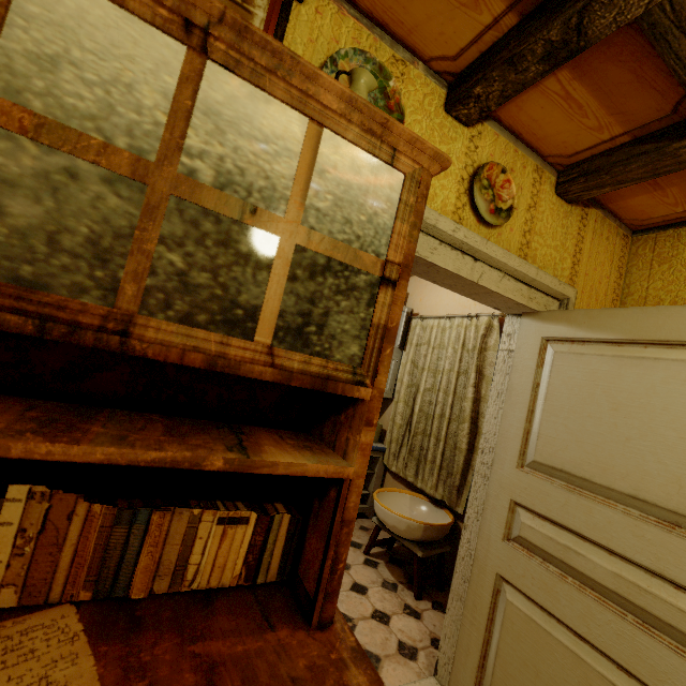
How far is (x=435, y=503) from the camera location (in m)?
3.19

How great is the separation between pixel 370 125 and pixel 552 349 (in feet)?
4.79

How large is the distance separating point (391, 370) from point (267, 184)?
137 inches

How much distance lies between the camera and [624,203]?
6.73 ft

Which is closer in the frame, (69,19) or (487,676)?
(69,19)

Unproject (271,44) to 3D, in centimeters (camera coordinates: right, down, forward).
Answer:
(-14, -60, 69)

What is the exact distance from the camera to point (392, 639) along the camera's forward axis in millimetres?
2154

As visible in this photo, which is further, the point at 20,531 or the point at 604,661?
the point at 604,661

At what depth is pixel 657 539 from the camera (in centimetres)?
124

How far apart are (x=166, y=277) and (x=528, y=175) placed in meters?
1.91

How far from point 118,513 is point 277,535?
1.32 feet

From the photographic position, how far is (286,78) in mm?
733

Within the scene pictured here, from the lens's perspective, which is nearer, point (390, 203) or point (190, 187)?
point (190, 187)

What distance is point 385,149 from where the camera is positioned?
2.80 feet

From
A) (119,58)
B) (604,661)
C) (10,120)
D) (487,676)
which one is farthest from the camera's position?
(487,676)

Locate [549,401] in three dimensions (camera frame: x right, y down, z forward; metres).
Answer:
(1.01, 0.29, 1.69)

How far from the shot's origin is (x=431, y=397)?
3479mm

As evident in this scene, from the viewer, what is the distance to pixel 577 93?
1.44m

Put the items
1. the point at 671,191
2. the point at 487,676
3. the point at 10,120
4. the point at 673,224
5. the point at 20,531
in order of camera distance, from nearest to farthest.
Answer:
the point at 10,120 → the point at 20,531 → the point at 487,676 → the point at 671,191 → the point at 673,224

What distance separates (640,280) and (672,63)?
4.79ft

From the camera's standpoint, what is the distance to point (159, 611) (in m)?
0.78

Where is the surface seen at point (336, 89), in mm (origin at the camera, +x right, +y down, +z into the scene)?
(-16, -564, 764)

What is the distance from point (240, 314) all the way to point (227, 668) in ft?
2.32
